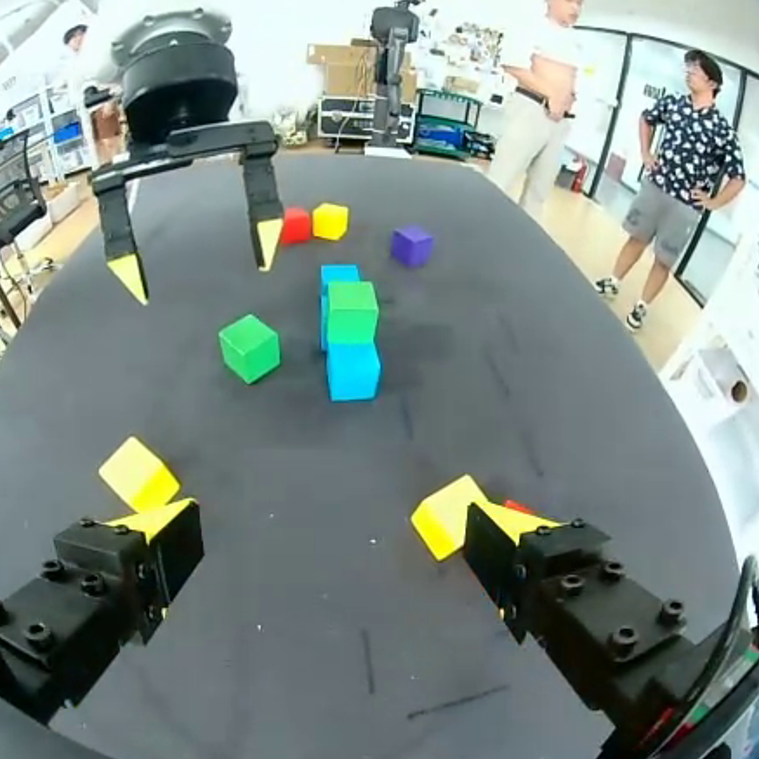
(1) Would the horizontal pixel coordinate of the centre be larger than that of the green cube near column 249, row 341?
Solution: Yes
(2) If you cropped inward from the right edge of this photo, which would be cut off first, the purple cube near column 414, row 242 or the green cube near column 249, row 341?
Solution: The purple cube
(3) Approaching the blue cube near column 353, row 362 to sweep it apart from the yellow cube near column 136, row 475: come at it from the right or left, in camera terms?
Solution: Left
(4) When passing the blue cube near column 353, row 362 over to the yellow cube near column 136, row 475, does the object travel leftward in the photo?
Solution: Yes
